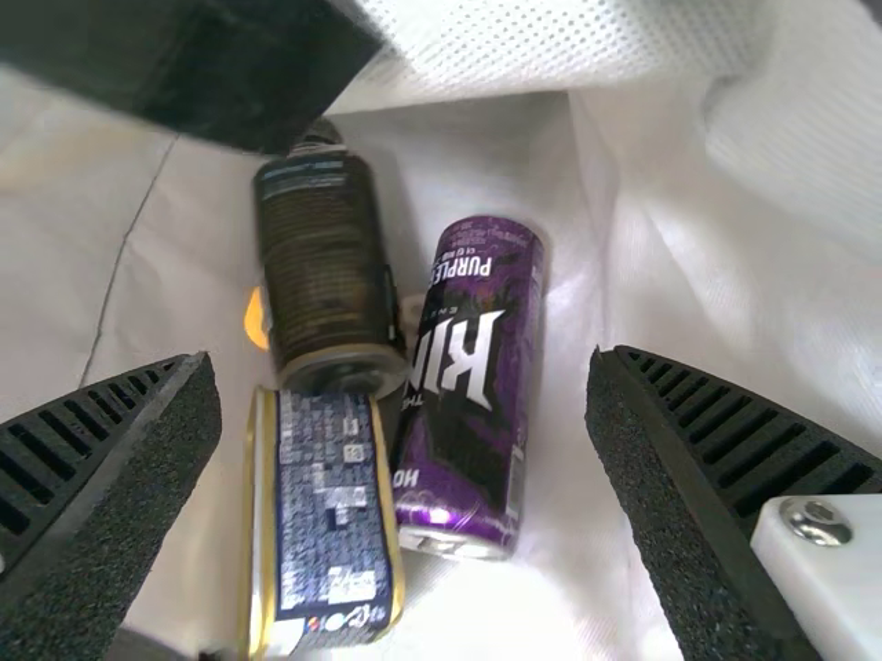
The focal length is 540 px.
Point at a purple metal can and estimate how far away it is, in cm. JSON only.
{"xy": [458, 460], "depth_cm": 20.4}
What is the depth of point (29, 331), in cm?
29.4
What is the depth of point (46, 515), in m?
0.067
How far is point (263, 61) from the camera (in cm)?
6.5
